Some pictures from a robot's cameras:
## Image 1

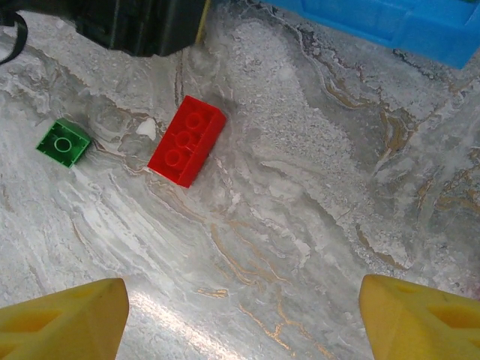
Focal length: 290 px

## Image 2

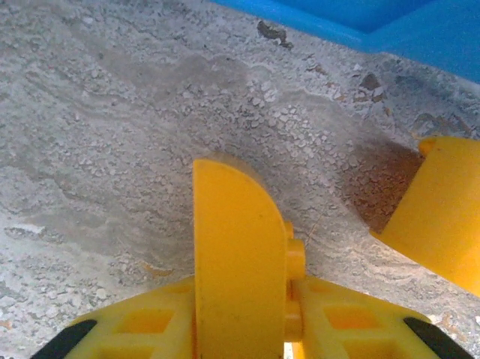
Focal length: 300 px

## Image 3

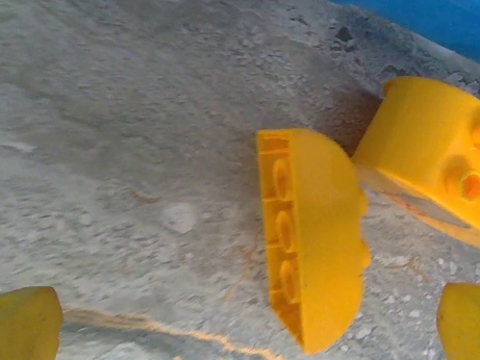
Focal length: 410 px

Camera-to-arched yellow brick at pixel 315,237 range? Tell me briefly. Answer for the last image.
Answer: 0.113 m or so.
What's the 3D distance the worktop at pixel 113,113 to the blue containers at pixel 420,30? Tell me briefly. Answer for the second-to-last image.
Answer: It comes to 0.077 m.
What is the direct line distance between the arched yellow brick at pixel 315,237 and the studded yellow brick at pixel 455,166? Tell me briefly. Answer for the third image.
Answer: About 0.045 m, straight-line.
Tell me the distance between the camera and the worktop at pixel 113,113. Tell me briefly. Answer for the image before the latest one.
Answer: About 0.085 m.
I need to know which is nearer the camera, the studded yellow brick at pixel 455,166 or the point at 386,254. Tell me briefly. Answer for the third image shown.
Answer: The studded yellow brick at pixel 455,166 is nearer.
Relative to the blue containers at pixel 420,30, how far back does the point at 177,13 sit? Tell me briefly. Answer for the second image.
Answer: 0.031 m, approximately.
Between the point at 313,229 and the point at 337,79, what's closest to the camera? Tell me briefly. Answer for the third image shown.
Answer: The point at 313,229 is in front.
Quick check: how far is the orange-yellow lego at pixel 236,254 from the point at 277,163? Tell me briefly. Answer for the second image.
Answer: Somewhere around 0.037 m.
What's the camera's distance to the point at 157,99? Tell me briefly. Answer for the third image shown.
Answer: Roughly 0.130 m from the viewpoint.
